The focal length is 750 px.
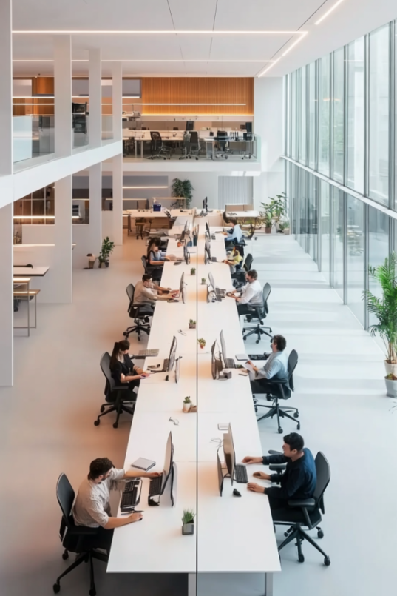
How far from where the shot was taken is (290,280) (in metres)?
16.6

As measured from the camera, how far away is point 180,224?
20758 millimetres

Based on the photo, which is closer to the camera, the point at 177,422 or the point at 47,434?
the point at 177,422

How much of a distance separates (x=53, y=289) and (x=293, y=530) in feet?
31.0

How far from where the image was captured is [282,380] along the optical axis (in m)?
8.40

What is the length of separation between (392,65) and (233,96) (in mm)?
16420

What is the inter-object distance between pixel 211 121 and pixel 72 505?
72.9ft

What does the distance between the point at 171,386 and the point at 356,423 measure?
2.26 meters

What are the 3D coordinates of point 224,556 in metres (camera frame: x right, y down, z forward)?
(0.16, 1.62, 4.66)

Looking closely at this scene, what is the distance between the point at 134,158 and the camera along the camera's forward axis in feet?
72.9

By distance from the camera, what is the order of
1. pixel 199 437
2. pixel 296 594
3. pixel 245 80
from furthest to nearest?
pixel 245 80 → pixel 199 437 → pixel 296 594

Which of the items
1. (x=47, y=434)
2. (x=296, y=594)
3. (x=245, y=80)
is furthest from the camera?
(x=245, y=80)

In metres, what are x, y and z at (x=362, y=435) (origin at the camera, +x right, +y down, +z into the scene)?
(1.79, 1.50, 8.11)

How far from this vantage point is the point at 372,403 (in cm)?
911

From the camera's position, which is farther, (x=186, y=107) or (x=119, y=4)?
(x=186, y=107)

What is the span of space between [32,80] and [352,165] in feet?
50.6

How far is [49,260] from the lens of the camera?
14244 millimetres

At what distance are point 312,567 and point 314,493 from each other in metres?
0.55

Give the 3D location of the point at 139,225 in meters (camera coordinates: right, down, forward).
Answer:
(-1.93, -2.36, 24.56)

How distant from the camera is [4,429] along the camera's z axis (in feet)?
27.3

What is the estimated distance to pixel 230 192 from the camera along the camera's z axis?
1066 inches

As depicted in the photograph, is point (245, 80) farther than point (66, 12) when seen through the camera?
Yes

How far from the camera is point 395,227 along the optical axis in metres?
10.5
